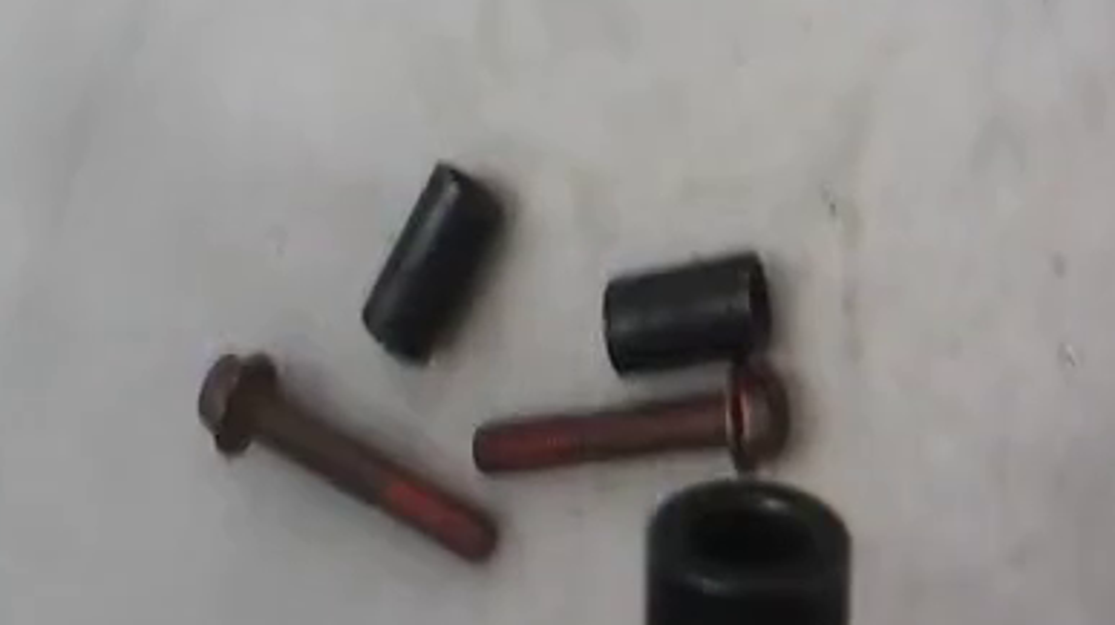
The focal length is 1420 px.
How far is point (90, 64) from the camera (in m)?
0.322
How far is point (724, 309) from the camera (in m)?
0.268
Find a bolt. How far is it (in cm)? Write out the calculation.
Location: (246, 410)
Opposite edges: (207, 378), (451, 552)
Size in pixels = √((451 − 207)² + (552 − 378)²) = 300 px
True size ≈ 6.7 cm
Depth = focal length × true size / size in pixels = 1420 × 6.7 / 300 = 31.7 cm
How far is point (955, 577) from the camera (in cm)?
26.7
